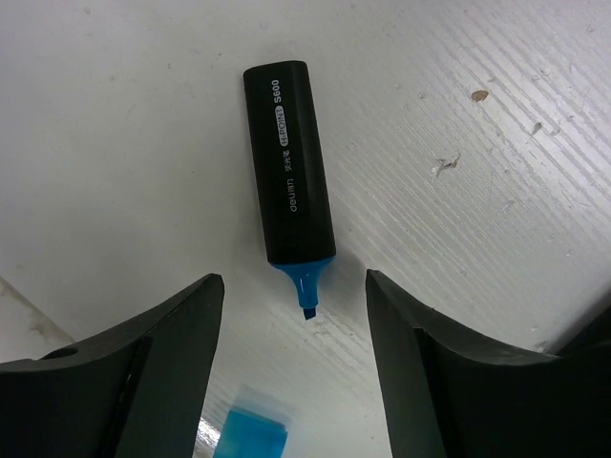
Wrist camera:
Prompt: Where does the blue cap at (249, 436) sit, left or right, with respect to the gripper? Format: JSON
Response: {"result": "left"}

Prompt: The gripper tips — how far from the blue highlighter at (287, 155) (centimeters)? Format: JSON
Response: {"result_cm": 4.9}

